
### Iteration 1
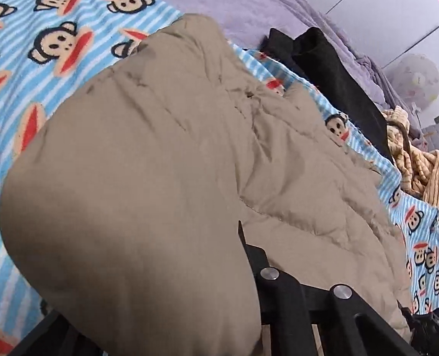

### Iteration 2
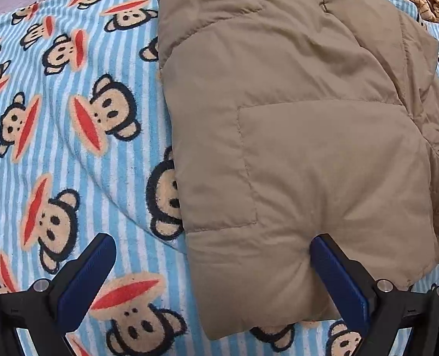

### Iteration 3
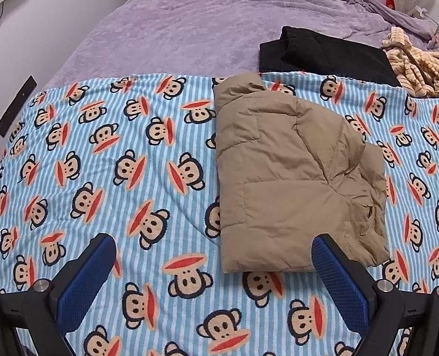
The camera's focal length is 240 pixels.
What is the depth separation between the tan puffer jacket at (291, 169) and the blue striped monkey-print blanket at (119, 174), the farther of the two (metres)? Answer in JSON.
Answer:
{"answer_m": 0.115}
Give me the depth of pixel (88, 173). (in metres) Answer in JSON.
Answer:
{"answer_m": 0.457}
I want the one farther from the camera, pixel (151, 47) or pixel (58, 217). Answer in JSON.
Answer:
{"answer": "pixel (151, 47)"}
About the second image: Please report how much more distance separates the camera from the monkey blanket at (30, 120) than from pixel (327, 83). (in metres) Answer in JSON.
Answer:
{"answer_m": 0.078}
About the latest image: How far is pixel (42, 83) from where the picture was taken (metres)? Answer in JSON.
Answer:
{"answer_m": 1.180}
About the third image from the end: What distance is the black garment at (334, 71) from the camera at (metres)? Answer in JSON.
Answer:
{"answer_m": 0.393}
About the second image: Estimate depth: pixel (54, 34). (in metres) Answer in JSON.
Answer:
{"answer_m": 0.229}
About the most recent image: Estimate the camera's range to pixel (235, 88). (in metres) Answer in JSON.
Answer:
{"answer_m": 0.433}
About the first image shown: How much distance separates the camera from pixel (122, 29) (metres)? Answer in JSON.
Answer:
{"answer_m": 0.237}
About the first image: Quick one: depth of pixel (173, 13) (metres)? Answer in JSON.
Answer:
{"answer_m": 0.291}
